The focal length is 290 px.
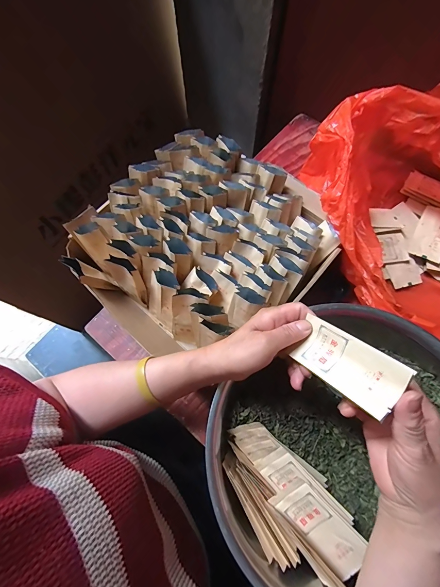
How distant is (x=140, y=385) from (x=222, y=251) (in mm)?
221

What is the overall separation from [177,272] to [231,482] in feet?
0.907

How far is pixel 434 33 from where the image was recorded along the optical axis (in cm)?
54.1

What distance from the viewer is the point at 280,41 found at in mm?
544

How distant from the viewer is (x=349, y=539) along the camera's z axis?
1.020 feet

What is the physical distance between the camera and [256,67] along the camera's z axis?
1.976 ft

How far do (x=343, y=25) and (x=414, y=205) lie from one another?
358 mm

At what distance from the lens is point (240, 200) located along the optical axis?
1.486ft

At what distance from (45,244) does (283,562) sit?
2.425ft

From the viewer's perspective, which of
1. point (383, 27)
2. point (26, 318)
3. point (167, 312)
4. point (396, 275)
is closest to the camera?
point (167, 312)

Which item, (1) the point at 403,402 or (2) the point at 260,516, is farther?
(2) the point at 260,516

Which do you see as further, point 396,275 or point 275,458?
point 396,275

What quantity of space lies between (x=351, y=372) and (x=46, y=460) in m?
0.279

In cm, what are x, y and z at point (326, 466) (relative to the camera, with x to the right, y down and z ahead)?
(13.6, 22.0, 36.8)

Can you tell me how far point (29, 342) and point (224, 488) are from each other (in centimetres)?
104.2

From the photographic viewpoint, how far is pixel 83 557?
205 mm

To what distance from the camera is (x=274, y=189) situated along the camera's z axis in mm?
467

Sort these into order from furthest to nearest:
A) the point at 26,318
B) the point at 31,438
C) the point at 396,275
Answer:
the point at 26,318, the point at 396,275, the point at 31,438

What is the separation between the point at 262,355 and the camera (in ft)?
0.961

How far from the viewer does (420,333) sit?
36.8cm

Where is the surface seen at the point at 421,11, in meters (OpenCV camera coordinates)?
(0.363, -0.508, 0.519)

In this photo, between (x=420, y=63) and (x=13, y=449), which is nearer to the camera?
(x=13, y=449)

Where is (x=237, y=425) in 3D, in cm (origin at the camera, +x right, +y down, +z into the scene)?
(2.3, 16.7, 36.6)
